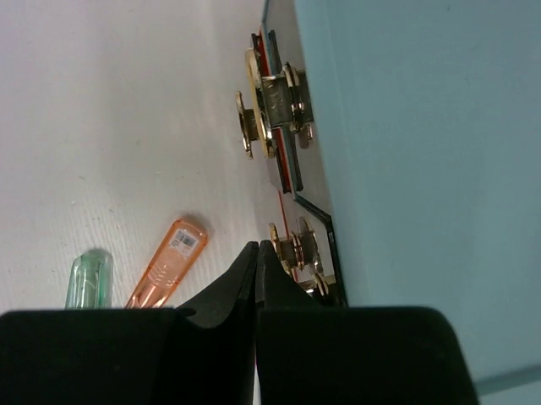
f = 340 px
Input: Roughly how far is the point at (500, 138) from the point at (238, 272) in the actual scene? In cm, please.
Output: Looks like 8.8 centimeters.
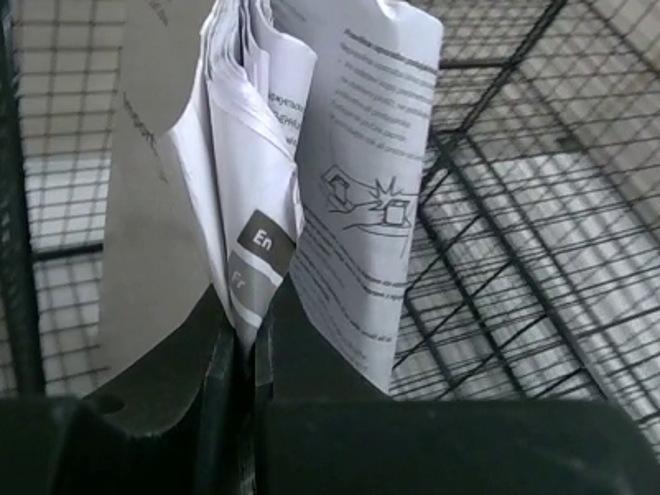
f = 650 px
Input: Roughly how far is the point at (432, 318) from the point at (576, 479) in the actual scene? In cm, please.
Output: Looks like 43.2 centimeters.
